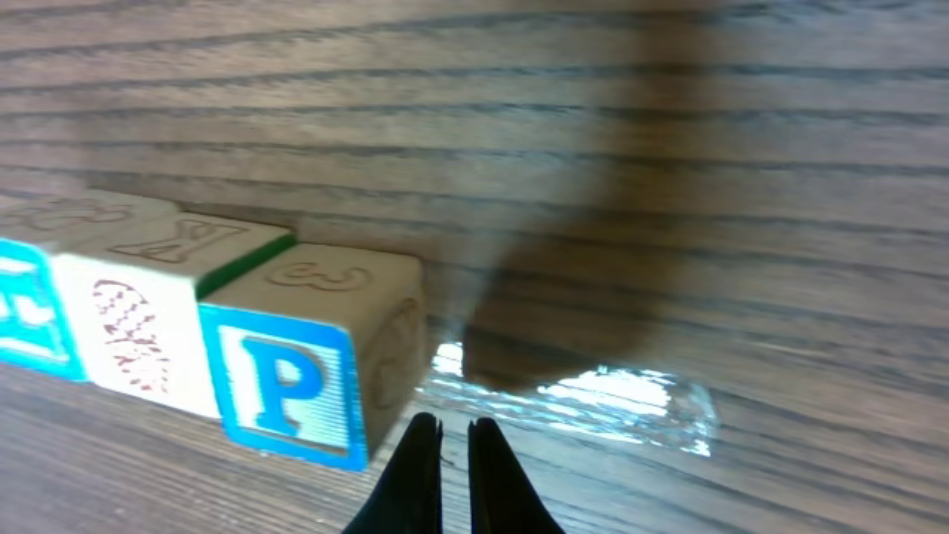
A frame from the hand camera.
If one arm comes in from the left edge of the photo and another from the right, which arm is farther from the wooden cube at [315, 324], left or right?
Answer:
Right
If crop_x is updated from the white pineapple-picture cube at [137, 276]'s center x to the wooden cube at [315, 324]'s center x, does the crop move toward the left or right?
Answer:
Right
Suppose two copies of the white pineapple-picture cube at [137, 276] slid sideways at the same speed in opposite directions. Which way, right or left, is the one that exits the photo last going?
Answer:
Right
